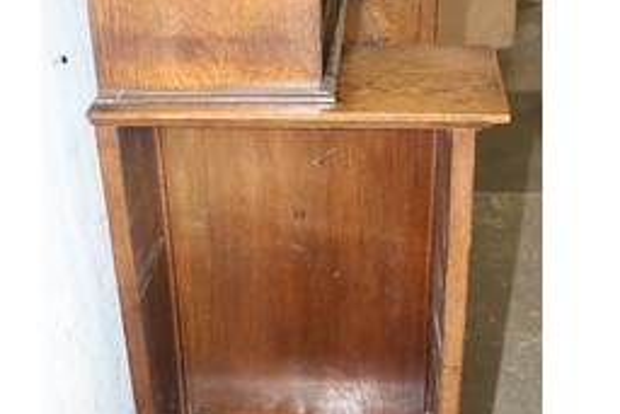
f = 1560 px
> Verify: the cabinet top panel at (362, 95) has smaller depth from the camera than the surface at (415, 332).
yes
> Can you tell how far the tall narrow furniture piece at (272, 187) is from the camera in centimeters?
Looks like 159 centimeters.
> Find the distance between the surface at (182, 202) and the camera. Use centimeters.
Approximately 159 centimeters.
> Please estimate how far the cabinet top panel at (362, 95) lies from the tall narrow furniture piece at (272, 187). Use centimeters.
Estimated: 24 centimeters.
> Could you estimate how far the surface at (214, 388) is from the camera in centimeters?
About 170 centimeters.
